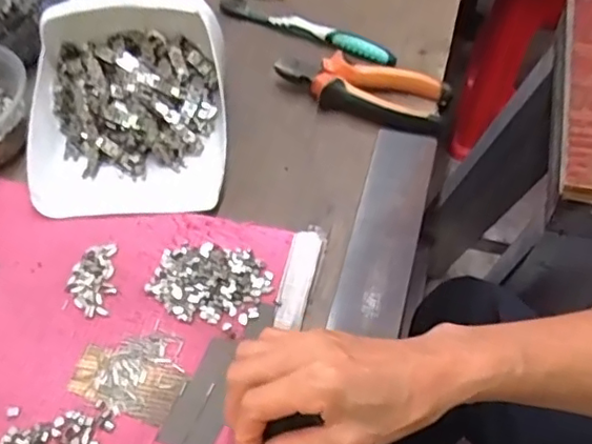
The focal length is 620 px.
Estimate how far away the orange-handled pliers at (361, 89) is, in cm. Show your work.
Opposite edges: (273, 64), (445, 108)
Actual span across the view ≈ 15.4 cm
Span in pixels = √((445 - 273)² + (108 - 64)²) = 178 px
Depth = focal length × actual span / span in pixels = 620 × 15.4 / 178 = 53.6 cm
